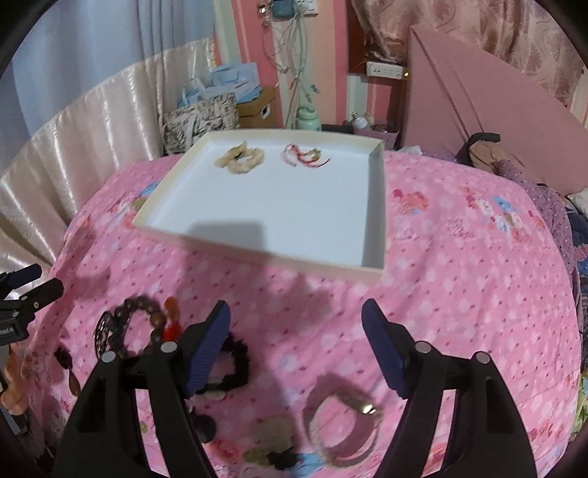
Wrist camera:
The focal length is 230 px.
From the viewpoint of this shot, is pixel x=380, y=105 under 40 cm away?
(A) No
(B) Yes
A
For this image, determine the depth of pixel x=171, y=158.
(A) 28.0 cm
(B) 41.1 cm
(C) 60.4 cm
B
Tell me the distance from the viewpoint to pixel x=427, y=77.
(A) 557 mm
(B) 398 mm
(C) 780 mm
A
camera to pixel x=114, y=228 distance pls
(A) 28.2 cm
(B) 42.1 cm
A
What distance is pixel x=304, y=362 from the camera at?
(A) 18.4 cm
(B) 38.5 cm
A
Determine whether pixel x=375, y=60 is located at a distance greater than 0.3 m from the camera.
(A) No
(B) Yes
B
